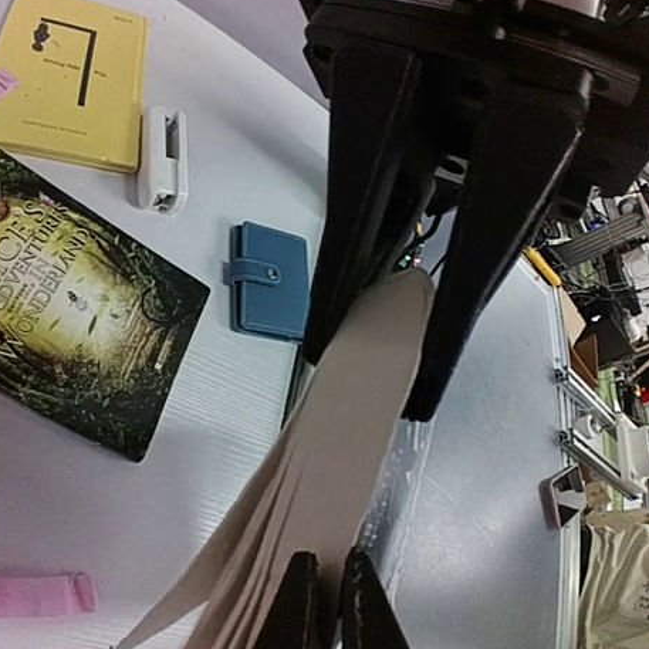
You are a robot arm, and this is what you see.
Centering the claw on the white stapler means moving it fifteen centimetres to the left and five centimetres up.
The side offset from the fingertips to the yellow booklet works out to twenty-four centimetres to the left.
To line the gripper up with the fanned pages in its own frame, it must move two centimetres up.
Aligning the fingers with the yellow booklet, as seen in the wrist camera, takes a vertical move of fourteen centimetres up.
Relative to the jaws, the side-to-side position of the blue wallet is six centimetres to the left.
